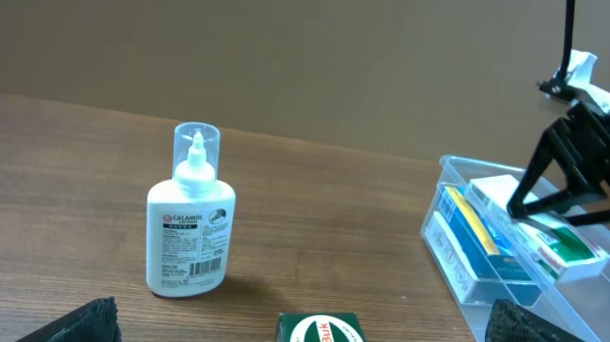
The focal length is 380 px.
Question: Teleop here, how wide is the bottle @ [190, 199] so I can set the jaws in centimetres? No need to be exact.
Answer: Approximately 6cm.

